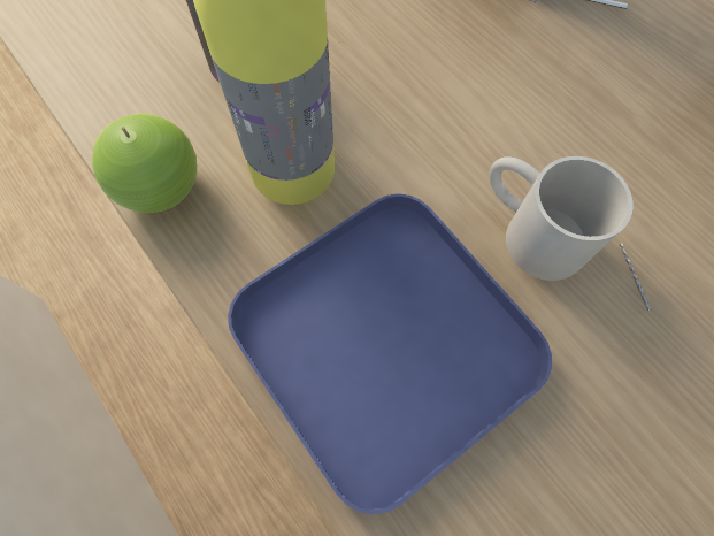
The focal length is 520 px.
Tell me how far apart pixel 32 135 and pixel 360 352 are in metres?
1.340

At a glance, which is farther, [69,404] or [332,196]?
[69,404]

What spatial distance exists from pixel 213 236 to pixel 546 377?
0.949 ft

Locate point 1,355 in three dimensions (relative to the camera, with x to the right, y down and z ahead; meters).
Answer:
(-0.558, 0.138, 0.811)

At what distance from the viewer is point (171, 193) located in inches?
16.21

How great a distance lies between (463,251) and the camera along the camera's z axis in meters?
0.419

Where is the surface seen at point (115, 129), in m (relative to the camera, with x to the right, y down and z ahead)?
(-0.185, -0.106, 0.396)

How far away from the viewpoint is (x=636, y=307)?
1.384ft

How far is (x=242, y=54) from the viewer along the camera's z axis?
296mm

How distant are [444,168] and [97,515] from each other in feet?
2.322

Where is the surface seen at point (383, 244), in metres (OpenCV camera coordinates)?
(0.022, -0.020, 0.438)

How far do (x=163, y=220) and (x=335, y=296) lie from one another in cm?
16.5

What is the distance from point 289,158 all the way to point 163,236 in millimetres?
137

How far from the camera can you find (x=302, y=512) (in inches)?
40.16

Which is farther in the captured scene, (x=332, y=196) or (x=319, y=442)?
(x=332, y=196)

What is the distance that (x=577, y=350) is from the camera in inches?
16.07

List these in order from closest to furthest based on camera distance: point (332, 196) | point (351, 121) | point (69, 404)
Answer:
1. point (332, 196)
2. point (351, 121)
3. point (69, 404)

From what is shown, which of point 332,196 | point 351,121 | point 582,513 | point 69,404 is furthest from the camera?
point 69,404

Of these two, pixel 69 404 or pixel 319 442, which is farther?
pixel 69 404

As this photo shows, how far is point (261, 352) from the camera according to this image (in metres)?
0.402

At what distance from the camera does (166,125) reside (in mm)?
408

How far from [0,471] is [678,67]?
34.30 inches

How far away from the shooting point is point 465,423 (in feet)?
1.258
